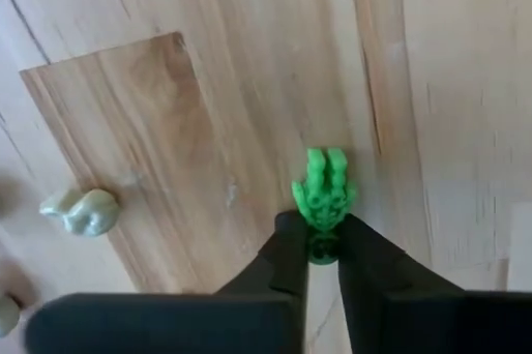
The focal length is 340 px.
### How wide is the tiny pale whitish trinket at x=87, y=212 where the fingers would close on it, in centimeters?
1.2

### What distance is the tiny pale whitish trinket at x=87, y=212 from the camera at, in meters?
0.097

